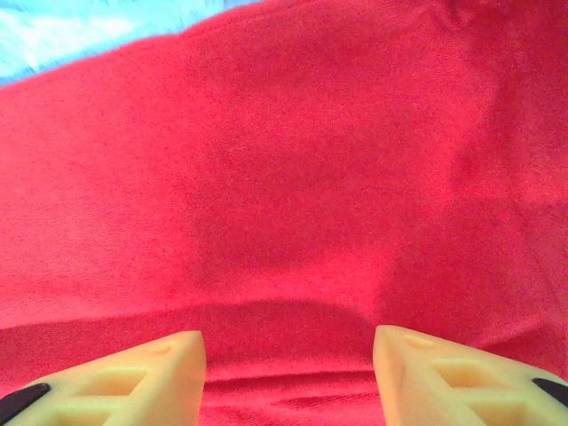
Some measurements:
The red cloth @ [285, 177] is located 46mm from the end effector's fingertips.
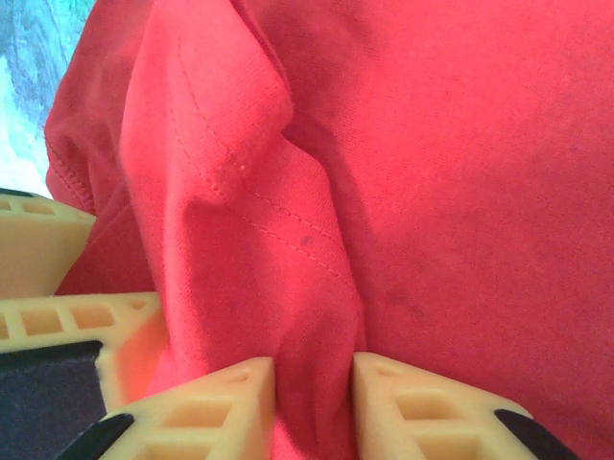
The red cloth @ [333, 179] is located 48mm from the end effector's fingertips.
